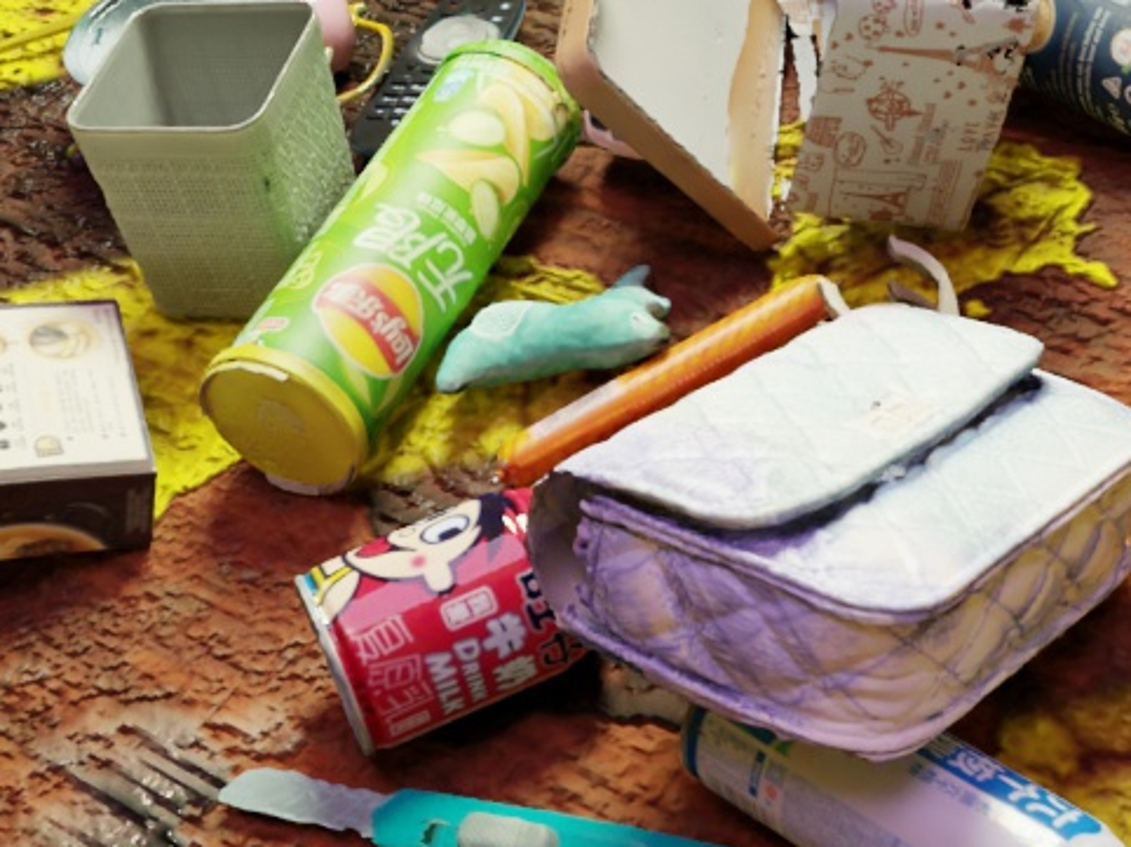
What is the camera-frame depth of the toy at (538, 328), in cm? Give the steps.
Opposite edges: (438, 365), (669, 306)
Actual span across the view ≈ 9.5 cm
Span in pixels = √((669 − 438)² + (365 − 306)²) = 238 px
Focal length ≈ 2150 px
Distance from the camera = focal length × actual span ÷ span in pixels = 2150 × 9.5 ÷ 238 = 85.8 cm
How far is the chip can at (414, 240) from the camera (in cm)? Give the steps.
Opposite edges: (554, 65), (248, 463)
Actual span across the view ≈ 20.8 cm
Span in pixels = √((554 − 248)² + (463 − 65)²) = 502 px
Distance from the camera = focal length × actual span ÷ span in pixels = 2150 × 20.8 ÷ 502 = 89.1 cm
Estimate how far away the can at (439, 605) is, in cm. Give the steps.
Opposite edges: (298, 590), (533, 494)
Actual span across the view ≈ 8.7 cm
Span in pixels = √((533 − 298)² + (590 − 494)²) = 254 px
Distance from the camera = focal length × actual span ÷ span in pixels = 2150 × 8.7 ÷ 254 = 73.6 cm
